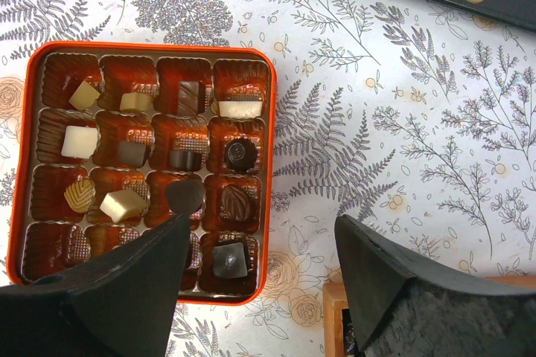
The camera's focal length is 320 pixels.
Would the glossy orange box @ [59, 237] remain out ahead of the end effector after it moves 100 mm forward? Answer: no
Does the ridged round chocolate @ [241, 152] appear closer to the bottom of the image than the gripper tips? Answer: no
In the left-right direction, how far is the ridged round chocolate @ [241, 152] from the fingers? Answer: left by 18 mm
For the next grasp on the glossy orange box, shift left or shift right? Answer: left
